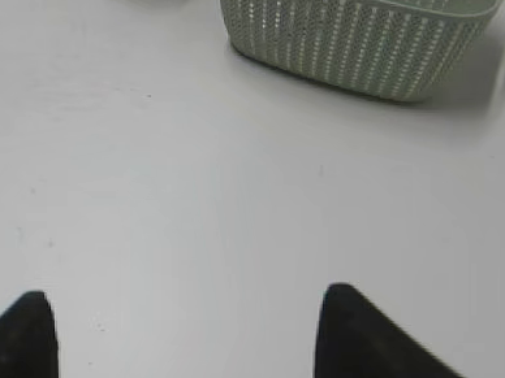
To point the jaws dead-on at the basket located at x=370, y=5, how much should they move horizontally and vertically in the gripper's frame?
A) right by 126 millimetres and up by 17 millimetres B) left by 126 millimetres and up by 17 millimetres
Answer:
A
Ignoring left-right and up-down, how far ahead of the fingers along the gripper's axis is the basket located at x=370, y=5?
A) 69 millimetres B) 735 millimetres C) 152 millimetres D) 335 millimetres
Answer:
D
